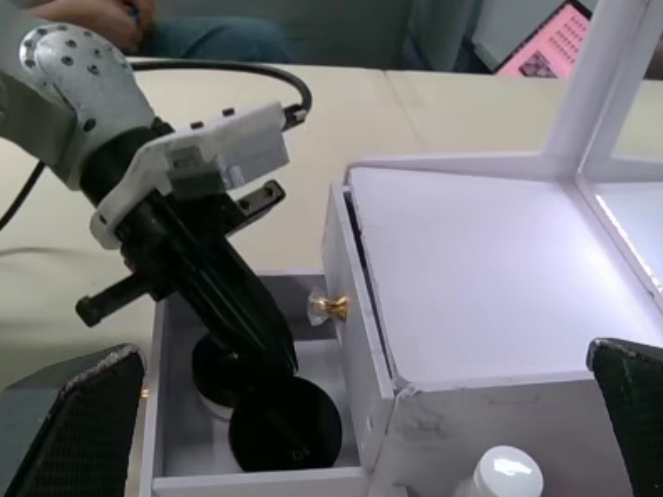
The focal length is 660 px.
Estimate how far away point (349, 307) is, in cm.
30.7
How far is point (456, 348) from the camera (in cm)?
24.7
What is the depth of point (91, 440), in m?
0.08
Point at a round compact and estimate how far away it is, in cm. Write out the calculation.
Pixel: (287, 422)
Edge pixels: (230, 427), (341, 420)
Size in pixels = √((341 - 230)² + (427 - 420)²) = 111 px
True size ≈ 5.4 cm
Depth = focal length × true size / size in pixels = 660 × 5.4 / 111 = 32.1 cm
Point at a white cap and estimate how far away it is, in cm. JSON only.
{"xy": [506, 484], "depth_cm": 21.7}
